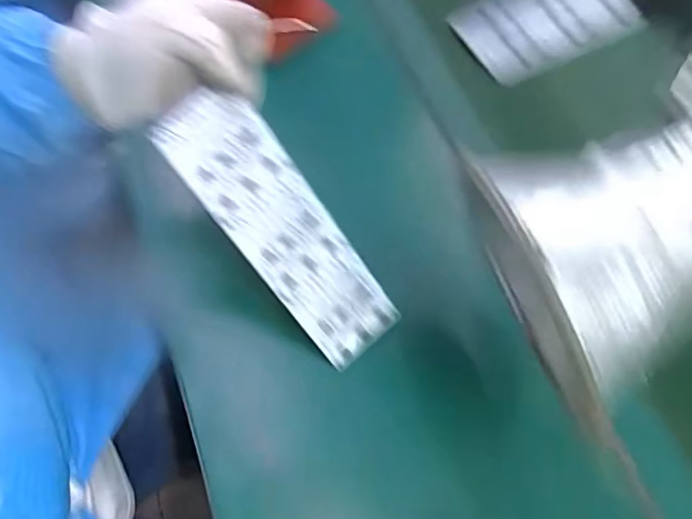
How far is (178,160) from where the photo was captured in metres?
0.337

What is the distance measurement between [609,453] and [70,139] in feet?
1.481

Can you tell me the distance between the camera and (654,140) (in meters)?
0.292

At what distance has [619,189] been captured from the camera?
0.296m

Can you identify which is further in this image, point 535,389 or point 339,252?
point 535,389

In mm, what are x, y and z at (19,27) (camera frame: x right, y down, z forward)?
(-214, -150, 325)

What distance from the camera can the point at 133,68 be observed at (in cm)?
32.9

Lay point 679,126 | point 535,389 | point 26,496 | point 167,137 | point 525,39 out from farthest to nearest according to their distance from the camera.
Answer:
point 525,39
point 535,389
point 167,137
point 679,126
point 26,496

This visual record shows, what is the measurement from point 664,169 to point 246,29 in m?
0.250

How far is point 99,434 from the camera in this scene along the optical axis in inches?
14.99

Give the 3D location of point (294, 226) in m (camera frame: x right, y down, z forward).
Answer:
(-0.041, -0.022, 0.373)

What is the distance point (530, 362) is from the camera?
445 mm

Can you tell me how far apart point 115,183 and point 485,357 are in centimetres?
33.9

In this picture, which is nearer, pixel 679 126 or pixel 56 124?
pixel 679 126

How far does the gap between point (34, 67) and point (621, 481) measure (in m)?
0.490

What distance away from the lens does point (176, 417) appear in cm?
53.7

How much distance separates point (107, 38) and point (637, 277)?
1.101 ft

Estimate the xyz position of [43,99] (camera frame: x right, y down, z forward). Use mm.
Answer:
(-205, -107, 331)

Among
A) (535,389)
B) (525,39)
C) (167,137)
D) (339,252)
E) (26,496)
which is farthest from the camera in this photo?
(525,39)

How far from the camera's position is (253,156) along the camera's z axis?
1.180 ft

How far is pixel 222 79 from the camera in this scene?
1.103ft

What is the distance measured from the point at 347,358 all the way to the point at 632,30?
1.674 ft
